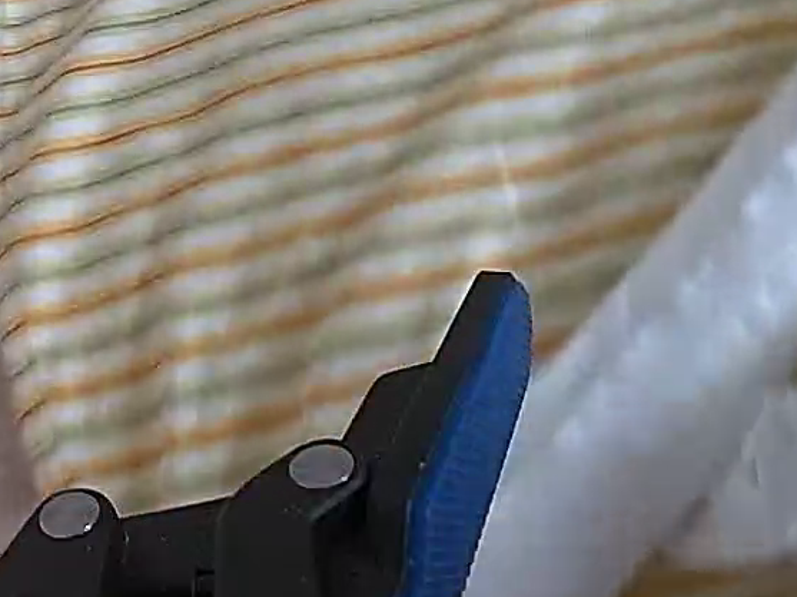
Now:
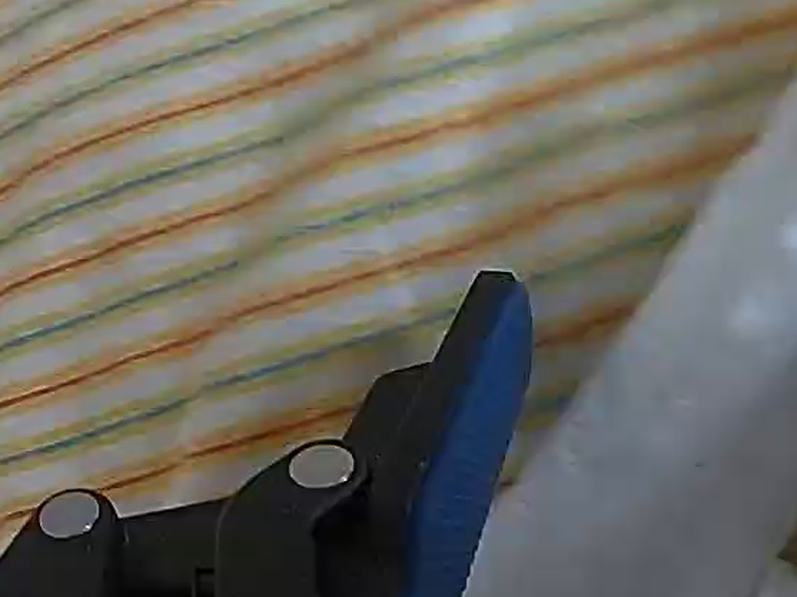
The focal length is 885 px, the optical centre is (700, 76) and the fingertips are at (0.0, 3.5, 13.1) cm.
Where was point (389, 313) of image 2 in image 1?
[500, 210]
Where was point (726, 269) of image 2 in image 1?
[746, 179]
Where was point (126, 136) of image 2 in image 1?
[308, 76]
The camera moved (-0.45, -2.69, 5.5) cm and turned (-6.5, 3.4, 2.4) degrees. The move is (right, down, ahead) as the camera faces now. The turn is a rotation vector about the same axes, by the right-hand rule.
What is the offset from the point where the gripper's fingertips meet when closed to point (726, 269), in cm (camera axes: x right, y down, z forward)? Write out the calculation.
In image 1: (746, 179)
Lens distortion: small
Corrected for the turn = (746, 179) rotated by (6.5, -3.4, -2.4) degrees = (695, 77)
Shift in y = 77 - 269 = -192 px
Pixels from centre = 77 - 76 = 1 px
Depth = (focal length * move down - pixels from centre * move ahead) / shift = (885 * (-2.69) - 1 * 5.5) / (-192) = (-2380.65 - 5.5) / (-192) = -2386.15 / (-192) = 12.4 cm
Right of the camera = (x - centre x) * depth / focal length = (726 - 700) * 12.4 / 885 = 0.4 cm
Down from the camera = (y - centre y) * depth / focal length = (269 - 76) * 12.4 / 885 = 2.7 cm
Offset = (right, down, depth) - fingertips = (0.4, 2.7, 12.4) - (0.0, 3.5, 13.1) = (0.4, -0.8, -0.7) cm
Between the fingers? yes
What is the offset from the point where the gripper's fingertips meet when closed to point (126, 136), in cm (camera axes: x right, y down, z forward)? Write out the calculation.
In image 1: (308, 76)
Lens distortion: noticeable, but triangulation still works here
Corrected for the turn = (308, 76) rotated by (6.5, -3.4, -2.4) degrees = (239, -8)
Shift in y = -8 - 136 = -144 px
Pixels from centre = -8 - 76 = -84 px
Depth = (focal length * move down - pixels from centre * move ahead) / shift = (885 * (-2.69) - (-84) * 5.5) / (-144) = (-2380.65 - (-462)) / (-144) = -1918.65 / (-144) = 13.3 cm
Right of the camera: about -10.2 cm
Down from the camera: about 1.1 cm
Offset = (right, down, depth) - fingertips = (-10.2, 1.1, 13.3) - (0.0, 3.5, 13.1) = (-10.2, -2.4, 0.2) cm
Between the fingers? no
